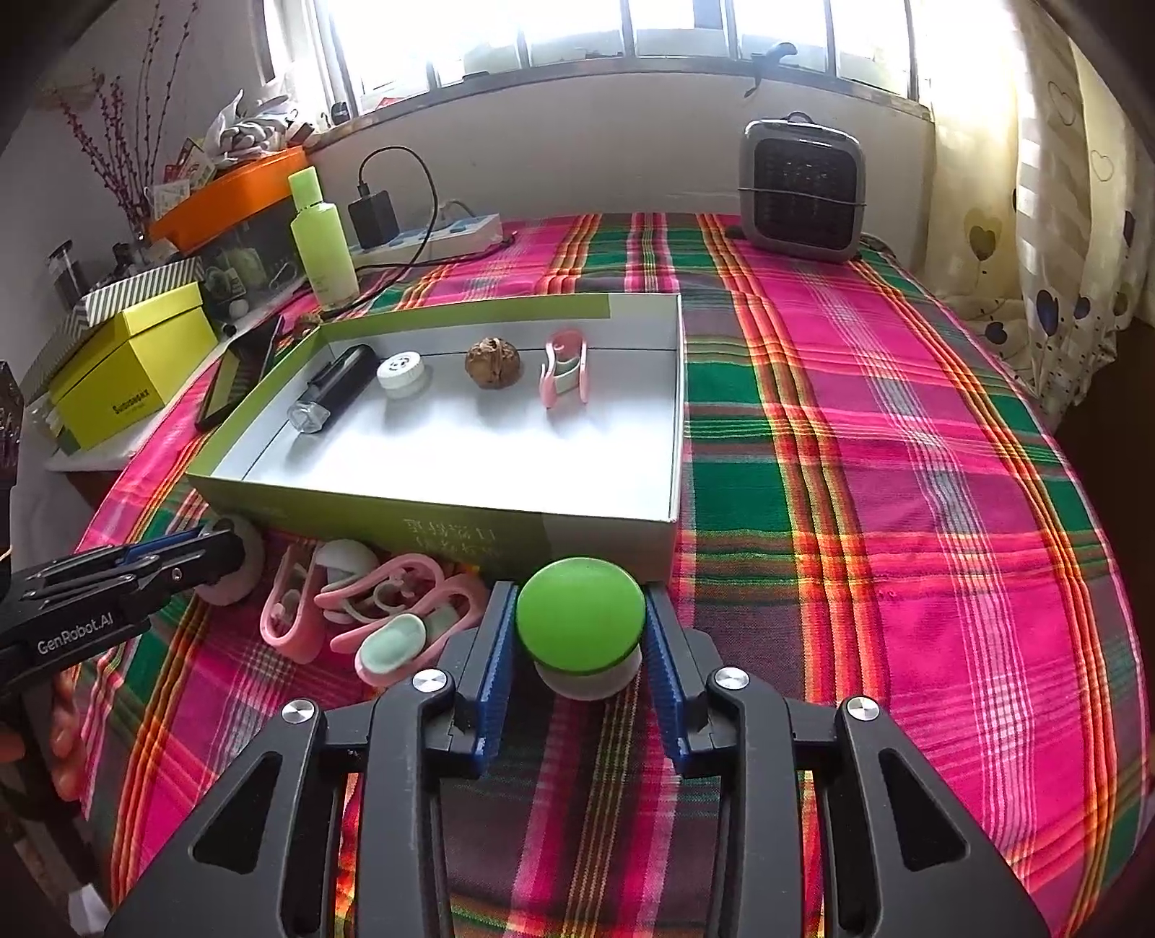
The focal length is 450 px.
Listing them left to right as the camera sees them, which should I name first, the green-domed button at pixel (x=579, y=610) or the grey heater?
the green-domed button
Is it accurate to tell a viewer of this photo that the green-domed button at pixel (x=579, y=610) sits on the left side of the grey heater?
yes
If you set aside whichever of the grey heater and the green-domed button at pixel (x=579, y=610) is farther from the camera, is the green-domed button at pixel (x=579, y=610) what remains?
yes
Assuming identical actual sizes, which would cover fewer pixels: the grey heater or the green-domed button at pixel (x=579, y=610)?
the grey heater
